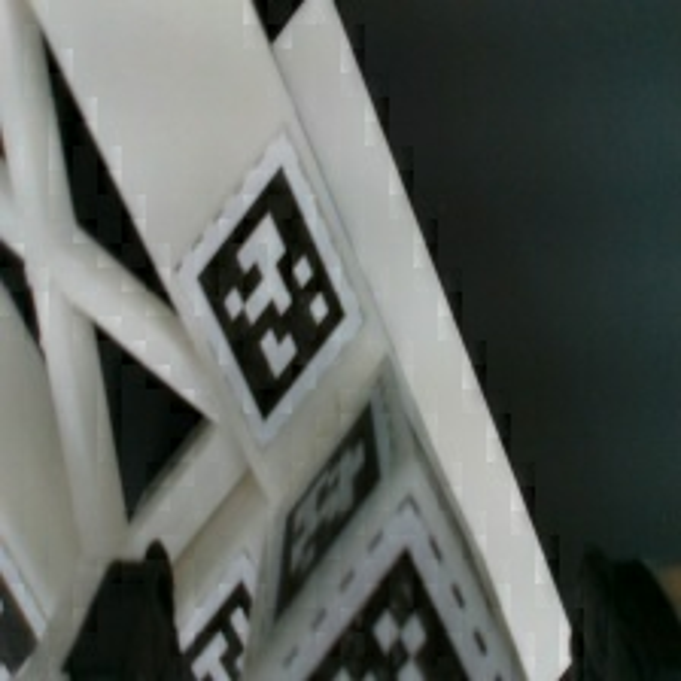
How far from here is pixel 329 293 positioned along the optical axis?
0.096 meters

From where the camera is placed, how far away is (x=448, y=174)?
0.620 feet

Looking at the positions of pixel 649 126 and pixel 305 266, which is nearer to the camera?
pixel 305 266

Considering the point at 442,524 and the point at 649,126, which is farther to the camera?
the point at 649,126

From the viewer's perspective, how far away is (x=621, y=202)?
0.659 feet

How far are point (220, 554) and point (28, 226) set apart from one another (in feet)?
0.176

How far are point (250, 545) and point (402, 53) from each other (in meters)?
0.125

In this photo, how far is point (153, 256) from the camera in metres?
0.093

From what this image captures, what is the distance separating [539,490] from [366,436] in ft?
0.505

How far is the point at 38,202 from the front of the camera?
9.7 cm

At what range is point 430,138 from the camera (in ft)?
0.612

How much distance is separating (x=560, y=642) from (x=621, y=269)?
9.1 cm

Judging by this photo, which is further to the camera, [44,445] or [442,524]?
[44,445]

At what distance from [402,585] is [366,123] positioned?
0.116 metres

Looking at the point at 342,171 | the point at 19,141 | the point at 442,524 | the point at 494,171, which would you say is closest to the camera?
the point at 442,524

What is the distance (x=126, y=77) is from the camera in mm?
88

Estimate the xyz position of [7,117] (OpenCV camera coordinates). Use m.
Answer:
(-0.066, -0.024, 0.094)

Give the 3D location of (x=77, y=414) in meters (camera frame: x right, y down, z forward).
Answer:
(-0.058, 0.010, 0.104)

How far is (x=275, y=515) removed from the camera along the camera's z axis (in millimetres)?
97

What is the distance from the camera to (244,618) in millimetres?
102

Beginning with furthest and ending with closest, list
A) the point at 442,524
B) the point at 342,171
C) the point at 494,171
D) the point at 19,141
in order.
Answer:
the point at 494,171, the point at 342,171, the point at 19,141, the point at 442,524

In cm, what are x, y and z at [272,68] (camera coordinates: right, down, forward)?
(-1.4, -2.8, 9.1)

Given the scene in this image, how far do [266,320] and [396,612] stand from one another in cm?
4.4
